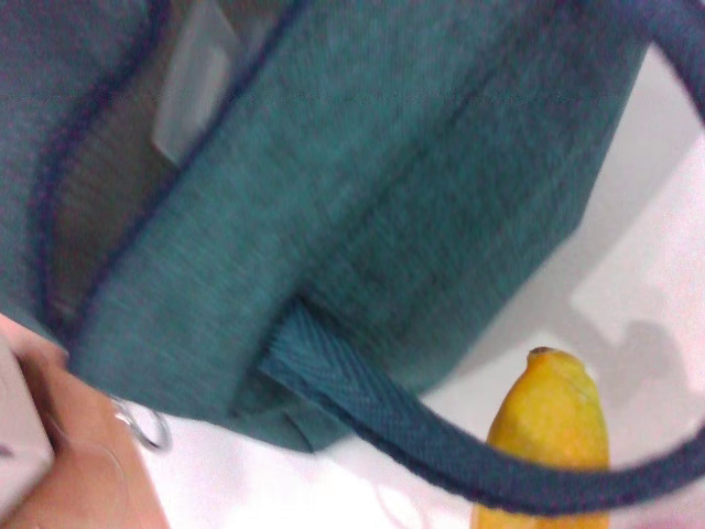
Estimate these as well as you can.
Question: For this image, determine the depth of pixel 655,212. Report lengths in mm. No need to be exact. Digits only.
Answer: 294

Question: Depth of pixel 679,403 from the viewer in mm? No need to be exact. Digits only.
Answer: 269

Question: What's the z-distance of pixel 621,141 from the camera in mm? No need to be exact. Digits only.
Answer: 310

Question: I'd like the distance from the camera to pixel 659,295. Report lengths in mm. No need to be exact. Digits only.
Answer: 284

